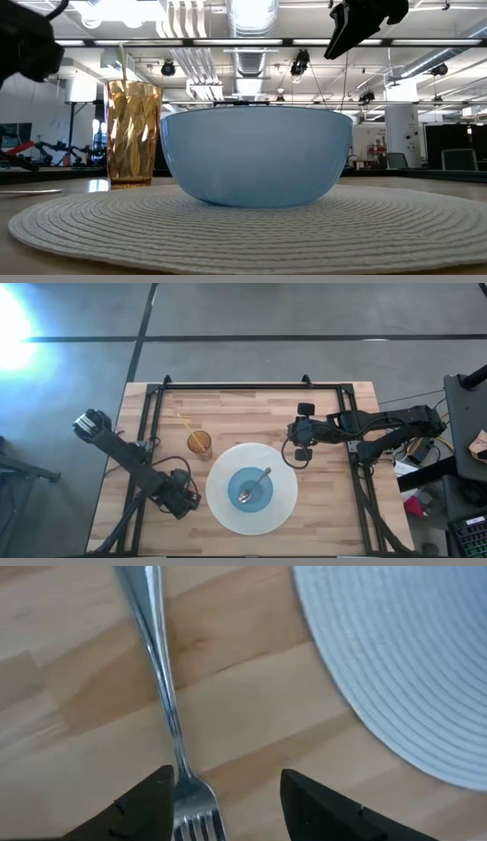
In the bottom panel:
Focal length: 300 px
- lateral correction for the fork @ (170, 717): left
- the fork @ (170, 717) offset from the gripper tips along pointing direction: 4.5cm
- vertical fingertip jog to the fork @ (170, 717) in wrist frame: 1.0cm up
